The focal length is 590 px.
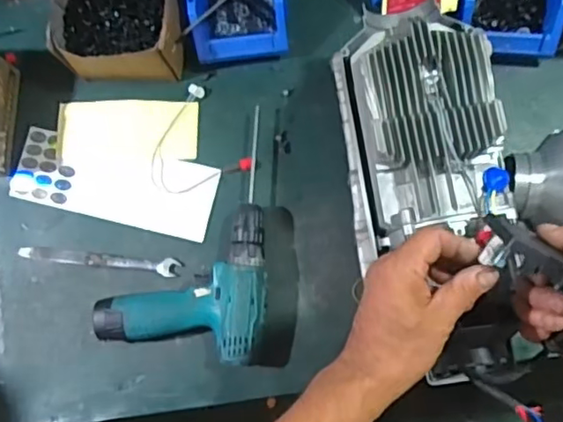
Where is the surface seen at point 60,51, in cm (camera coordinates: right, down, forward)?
(-26.4, -19.0, 70.1)

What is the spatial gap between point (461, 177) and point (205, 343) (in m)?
0.359

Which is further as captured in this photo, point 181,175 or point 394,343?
point 181,175

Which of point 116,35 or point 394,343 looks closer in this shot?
point 394,343

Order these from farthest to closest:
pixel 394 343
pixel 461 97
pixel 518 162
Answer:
1. pixel 518 162
2. pixel 461 97
3. pixel 394 343

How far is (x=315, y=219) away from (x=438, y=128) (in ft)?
0.741

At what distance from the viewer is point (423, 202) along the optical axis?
53.3cm

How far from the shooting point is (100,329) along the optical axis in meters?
0.675

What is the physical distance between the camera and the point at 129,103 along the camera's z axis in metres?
0.766

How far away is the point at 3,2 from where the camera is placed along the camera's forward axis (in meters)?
0.792

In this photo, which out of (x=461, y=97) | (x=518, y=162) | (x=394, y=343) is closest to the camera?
(x=394, y=343)

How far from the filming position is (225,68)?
76.4cm

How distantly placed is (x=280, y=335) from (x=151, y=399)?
0.579 ft

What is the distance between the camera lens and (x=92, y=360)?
72.0 cm

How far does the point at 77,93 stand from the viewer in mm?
773

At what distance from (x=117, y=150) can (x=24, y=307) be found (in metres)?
0.232

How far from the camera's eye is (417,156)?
0.540 m

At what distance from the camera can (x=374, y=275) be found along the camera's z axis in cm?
43.7

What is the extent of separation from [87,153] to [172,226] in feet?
0.494

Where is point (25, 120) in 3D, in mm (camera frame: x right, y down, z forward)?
(-341, -121, 779)

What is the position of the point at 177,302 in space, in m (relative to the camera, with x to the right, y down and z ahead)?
(-0.120, 0.105, 0.674)

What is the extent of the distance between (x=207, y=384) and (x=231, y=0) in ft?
1.615

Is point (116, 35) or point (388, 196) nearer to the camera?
point (388, 196)
